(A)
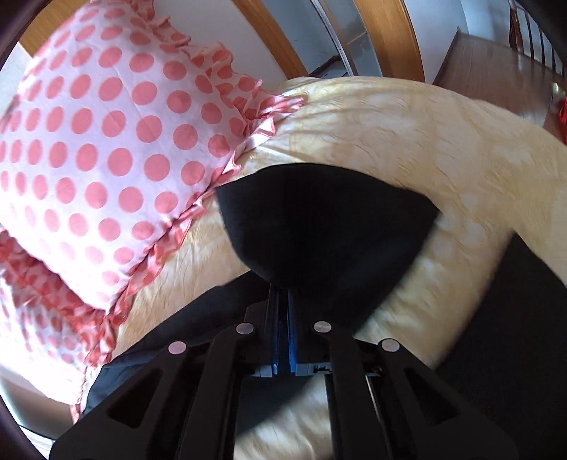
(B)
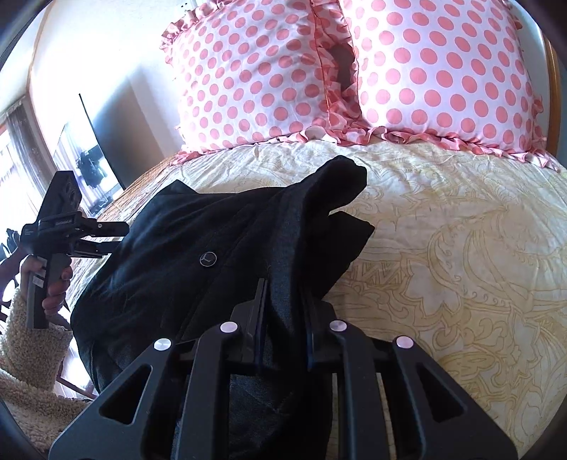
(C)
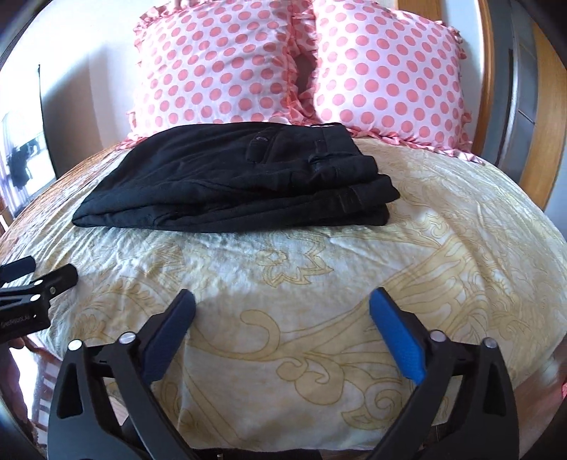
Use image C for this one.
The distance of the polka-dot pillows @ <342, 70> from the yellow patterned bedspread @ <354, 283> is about 43 centimetres.
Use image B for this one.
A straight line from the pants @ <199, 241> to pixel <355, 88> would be 39 centimetres long.
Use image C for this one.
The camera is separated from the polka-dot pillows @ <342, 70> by 35 centimetres.
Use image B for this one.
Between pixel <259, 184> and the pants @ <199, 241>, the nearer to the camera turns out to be the pants @ <199, 241>.
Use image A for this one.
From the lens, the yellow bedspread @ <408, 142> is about 14 centimetres away.
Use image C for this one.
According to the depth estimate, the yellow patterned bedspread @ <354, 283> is 12 centimetres from the camera.
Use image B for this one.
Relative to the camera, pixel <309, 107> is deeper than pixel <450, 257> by 22 centimetres.
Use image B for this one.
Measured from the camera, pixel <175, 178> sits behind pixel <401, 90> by 19 centimetres.
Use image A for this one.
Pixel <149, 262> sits 24 centimetres from the camera.
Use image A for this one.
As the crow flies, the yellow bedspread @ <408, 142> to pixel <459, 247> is 9 centimetres.
